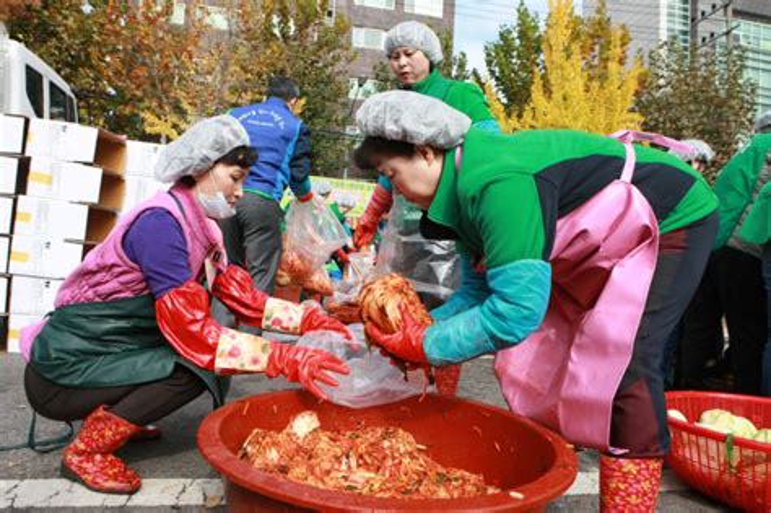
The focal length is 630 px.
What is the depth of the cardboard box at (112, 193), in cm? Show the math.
Endpoints: (114, 174), (108, 209)
Actual size ≈ 33.4 cm
Size in pixels = sqrt((114 - 108)^2 + (209 - 174)^2) = 36 px
Distance = focal length * actual size / size in pixels = 630 * 33.4 / 36 = 584.5 cm
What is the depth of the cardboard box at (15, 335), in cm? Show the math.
Endpoints: (19, 314), (19, 353)
Actual size ≈ 28.8 cm
Size in pixels = 353 - 314 = 39 px
Distance = focal length * actual size / size in pixels = 630 * 28.8 / 39 = 465.2 cm
